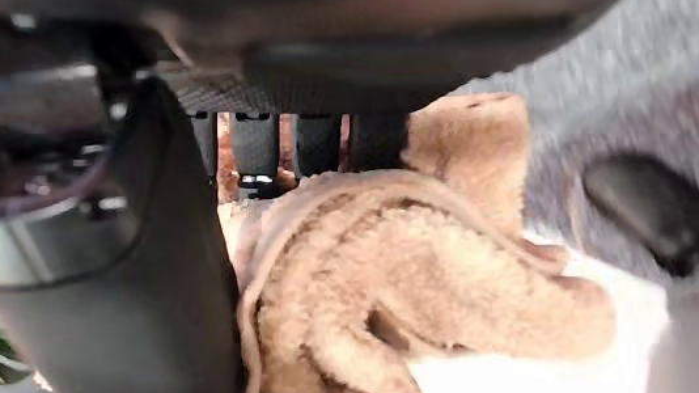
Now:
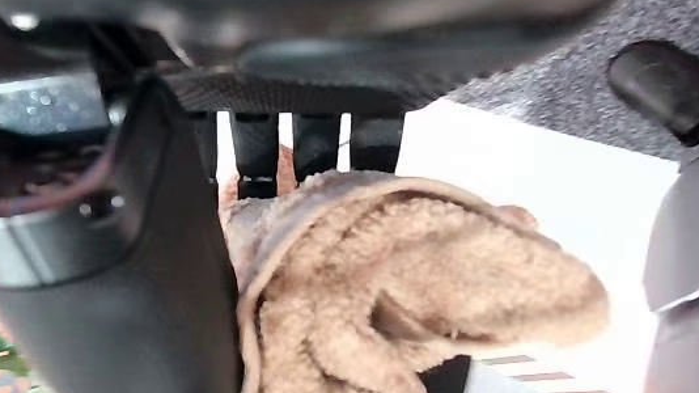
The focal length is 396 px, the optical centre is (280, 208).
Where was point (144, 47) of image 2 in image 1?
on the gripper
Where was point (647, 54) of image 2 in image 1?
[628, 167]
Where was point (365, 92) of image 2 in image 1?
on the gripper
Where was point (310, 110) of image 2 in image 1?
on the gripper
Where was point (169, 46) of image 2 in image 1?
on the gripper
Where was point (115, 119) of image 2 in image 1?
moved
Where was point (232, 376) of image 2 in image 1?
moved
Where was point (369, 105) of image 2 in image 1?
on the gripper
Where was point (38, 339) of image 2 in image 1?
on the gripper
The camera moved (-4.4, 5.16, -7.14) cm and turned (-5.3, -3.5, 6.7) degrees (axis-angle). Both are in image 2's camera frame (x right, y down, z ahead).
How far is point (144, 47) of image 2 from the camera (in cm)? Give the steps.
Same point in image 1: it moves with the camera, so can't triangulate
Depth by eye ~ 6.2 cm
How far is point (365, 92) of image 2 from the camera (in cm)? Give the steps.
Same point in image 1: it moves with the camera, so can't triangulate
Depth by eye ~ 9.5 cm
